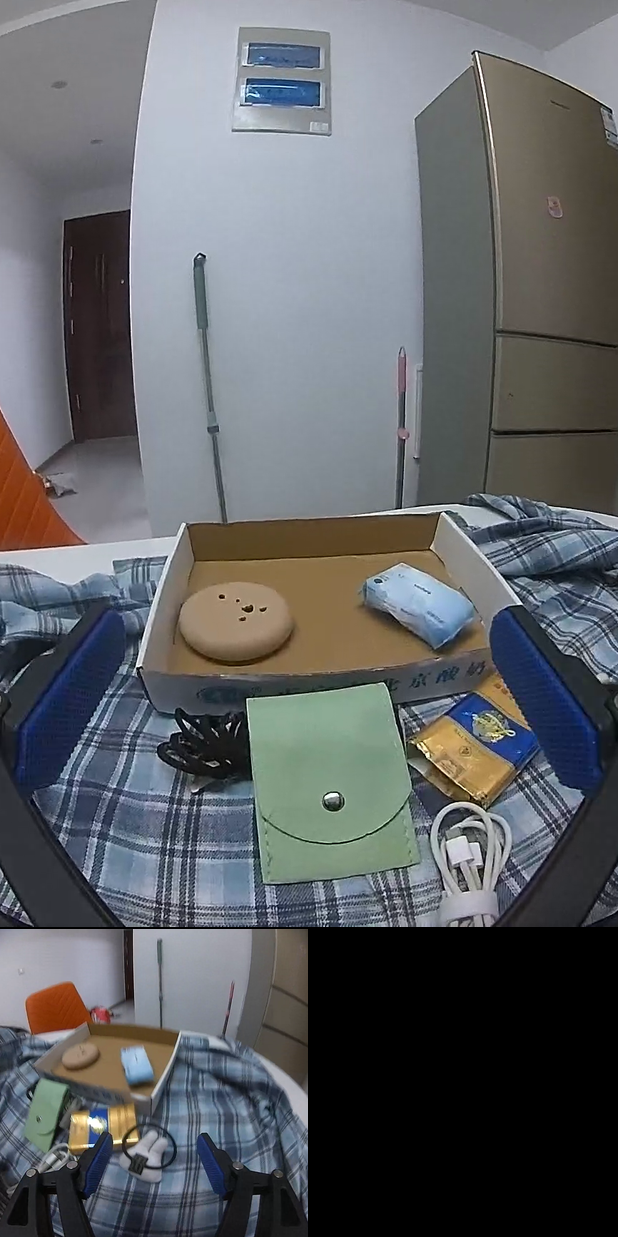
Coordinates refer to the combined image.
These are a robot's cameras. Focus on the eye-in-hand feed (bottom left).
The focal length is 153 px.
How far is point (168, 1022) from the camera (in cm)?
127.7
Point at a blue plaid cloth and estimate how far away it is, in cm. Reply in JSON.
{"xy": [228, 1103], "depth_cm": 21.8}
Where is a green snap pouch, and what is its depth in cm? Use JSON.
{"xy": [46, 1112], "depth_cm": 16.9}
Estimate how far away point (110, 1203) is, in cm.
12.6
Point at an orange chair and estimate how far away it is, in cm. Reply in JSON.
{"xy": [57, 1003], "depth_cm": 66.1}
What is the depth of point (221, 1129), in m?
0.19
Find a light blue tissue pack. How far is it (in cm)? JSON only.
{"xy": [137, 1068], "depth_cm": 22.7}
